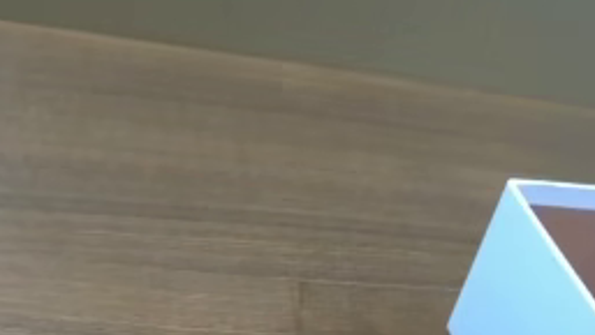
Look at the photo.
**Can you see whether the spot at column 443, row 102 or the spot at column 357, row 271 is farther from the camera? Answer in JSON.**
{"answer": "spot at column 443, row 102"}

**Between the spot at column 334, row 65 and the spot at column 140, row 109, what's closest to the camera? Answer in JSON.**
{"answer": "spot at column 140, row 109"}

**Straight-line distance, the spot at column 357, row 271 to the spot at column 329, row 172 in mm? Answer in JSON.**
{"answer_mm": 99}

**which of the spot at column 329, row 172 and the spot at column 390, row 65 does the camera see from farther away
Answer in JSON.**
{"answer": "spot at column 390, row 65"}

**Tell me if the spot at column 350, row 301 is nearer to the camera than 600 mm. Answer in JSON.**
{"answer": true}

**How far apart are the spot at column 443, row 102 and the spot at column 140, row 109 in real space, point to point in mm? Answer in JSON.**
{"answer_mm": 253}

